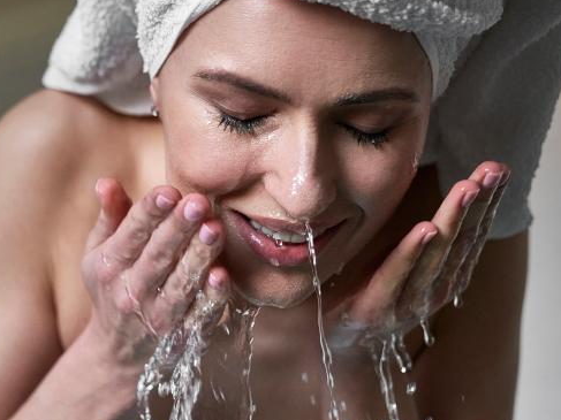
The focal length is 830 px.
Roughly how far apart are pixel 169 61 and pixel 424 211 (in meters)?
0.27

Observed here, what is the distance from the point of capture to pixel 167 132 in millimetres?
635

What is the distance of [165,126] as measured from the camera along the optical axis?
0.64 meters

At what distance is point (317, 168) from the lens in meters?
0.57

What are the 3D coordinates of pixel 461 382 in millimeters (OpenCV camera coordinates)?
(183, 175, 864)

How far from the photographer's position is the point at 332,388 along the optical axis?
2.58 ft

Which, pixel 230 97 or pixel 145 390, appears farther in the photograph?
pixel 145 390

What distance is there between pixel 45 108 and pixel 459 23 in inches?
16.8

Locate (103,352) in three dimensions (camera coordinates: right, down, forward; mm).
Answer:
(-149, 119, 698)

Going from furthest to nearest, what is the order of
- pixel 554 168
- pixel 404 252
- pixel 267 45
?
1. pixel 554 168
2. pixel 404 252
3. pixel 267 45

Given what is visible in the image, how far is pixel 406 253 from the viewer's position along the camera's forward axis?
648mm

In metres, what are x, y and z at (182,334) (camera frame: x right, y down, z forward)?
(-0.08, 0.10, 0.68)

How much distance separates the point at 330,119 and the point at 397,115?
0.19 feet

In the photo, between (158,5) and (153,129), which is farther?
(153,129)

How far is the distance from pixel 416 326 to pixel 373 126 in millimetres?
296

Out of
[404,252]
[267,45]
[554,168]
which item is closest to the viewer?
[267,45]

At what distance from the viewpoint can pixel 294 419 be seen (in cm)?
88

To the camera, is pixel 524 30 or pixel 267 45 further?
pixel 524 30

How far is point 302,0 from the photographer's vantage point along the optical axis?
0.55m

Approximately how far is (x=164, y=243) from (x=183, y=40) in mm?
150

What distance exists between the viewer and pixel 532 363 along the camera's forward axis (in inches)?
32.9

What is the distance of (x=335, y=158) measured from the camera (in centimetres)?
59

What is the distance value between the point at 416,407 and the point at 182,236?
0.37 meters
